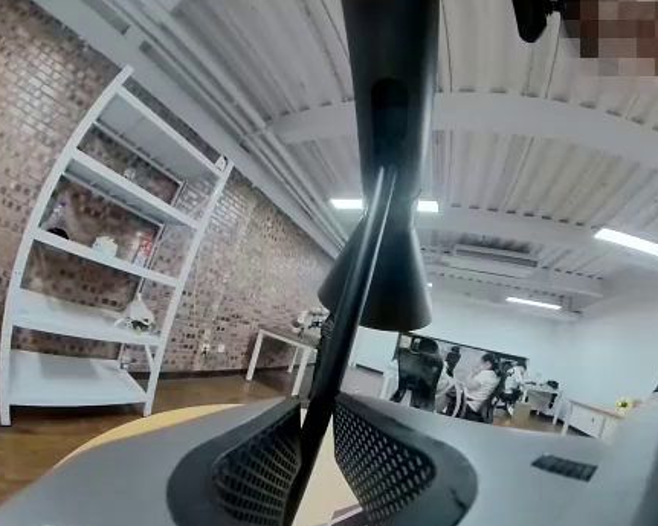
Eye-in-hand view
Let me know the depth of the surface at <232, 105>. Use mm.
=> 1791
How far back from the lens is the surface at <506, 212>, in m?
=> 2.603
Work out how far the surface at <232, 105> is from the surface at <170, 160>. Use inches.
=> 31.1
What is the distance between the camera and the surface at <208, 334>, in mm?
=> 2293
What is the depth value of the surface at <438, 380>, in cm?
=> 169.2
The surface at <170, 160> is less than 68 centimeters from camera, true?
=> No.
